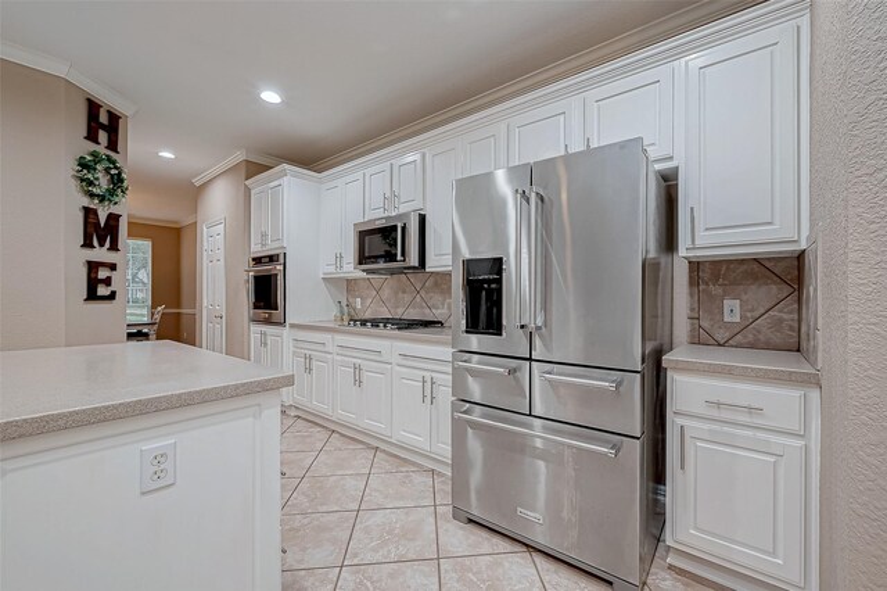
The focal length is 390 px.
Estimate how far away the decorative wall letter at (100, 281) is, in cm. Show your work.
Edges: (100, 261), (100, 301)
Physical span ≈ 33.0 cm
Apparent span = 301 - 261 = 40 px
Depth = focal length * physical span / apparent span = 390 * 33.0 / 40 = 321.8 cm
